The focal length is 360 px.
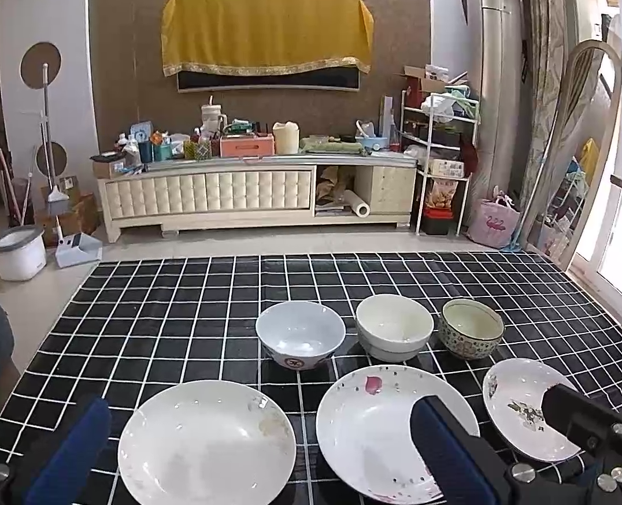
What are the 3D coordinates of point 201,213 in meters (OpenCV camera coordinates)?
(-0.569, -0.212, 1.796)

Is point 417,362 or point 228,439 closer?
point 228,439

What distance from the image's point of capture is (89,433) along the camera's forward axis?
80 mm

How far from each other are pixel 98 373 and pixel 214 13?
191.2 cm

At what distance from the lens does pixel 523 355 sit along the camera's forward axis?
1.611 feet

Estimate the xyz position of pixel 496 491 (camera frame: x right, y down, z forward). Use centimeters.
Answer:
(4.8, 5.4, 6.2)

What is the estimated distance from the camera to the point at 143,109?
1803 mm

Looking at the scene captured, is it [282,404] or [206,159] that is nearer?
[282,404]

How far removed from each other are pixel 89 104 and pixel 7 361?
173.4cm

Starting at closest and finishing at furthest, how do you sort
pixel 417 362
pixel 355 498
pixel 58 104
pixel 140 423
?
1. pixel 355 498
2. pixel 140 423
3. pixel 417 362
4. pixel 58 104

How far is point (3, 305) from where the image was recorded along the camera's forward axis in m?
1.148

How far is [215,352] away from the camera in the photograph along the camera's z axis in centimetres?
46.8

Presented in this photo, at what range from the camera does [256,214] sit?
73.27 inches

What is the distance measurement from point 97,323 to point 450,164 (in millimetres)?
1879

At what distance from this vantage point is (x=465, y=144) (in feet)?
6.005

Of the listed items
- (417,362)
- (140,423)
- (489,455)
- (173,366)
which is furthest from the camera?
(417,362)

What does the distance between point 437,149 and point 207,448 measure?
6.243ft

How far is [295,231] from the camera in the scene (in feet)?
6.342

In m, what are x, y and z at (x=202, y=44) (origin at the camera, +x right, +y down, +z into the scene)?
(-0.542, -1.161, 1.641)

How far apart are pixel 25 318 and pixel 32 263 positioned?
379 mm

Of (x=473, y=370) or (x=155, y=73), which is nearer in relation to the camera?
(x=473, y=370)

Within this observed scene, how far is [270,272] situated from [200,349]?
242 mm

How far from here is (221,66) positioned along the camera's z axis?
1.721 meters
